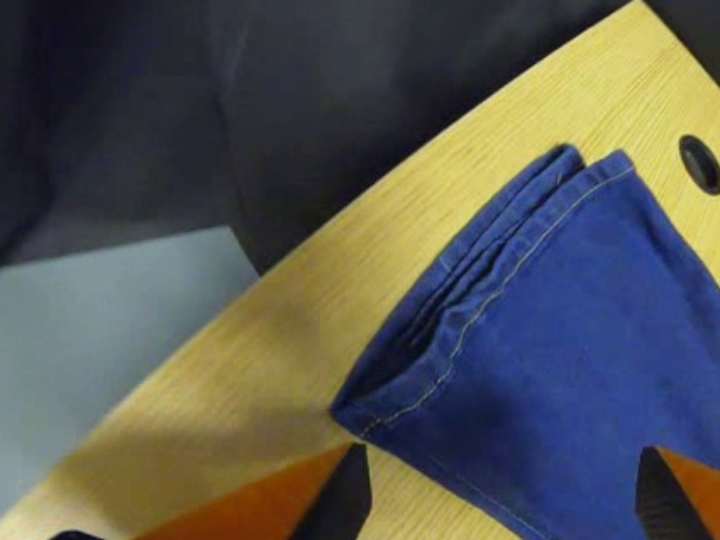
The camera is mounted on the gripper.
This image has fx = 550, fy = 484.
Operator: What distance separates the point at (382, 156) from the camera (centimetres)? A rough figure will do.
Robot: 76
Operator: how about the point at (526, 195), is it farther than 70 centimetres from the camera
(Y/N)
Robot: N
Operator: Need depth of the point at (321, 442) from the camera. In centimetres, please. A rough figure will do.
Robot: 19
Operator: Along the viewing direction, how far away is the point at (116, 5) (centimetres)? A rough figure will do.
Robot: 47
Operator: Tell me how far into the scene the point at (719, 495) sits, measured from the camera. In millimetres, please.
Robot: 98
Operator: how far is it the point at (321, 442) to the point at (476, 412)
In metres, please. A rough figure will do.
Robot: 0.07
